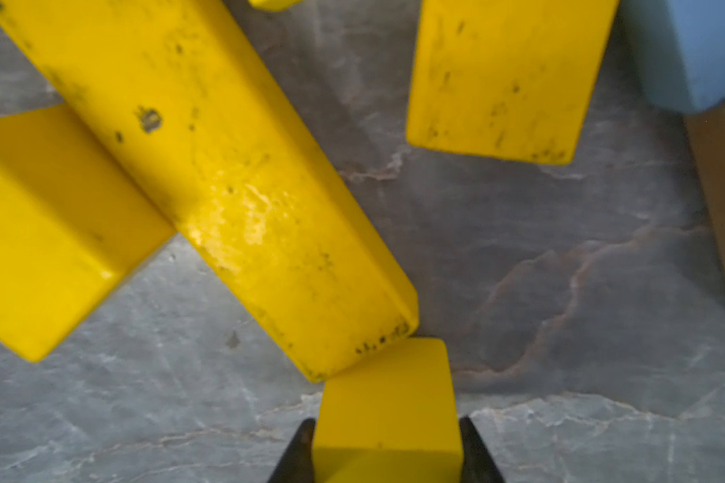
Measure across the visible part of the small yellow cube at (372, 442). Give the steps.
True size ≈ 3.0 cm
Opposite edges: (313, 442), (461, 442)
Size in pixels = 461 − 313 = 148 px
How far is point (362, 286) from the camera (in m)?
0.080
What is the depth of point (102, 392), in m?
0.114
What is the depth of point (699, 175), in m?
0.081
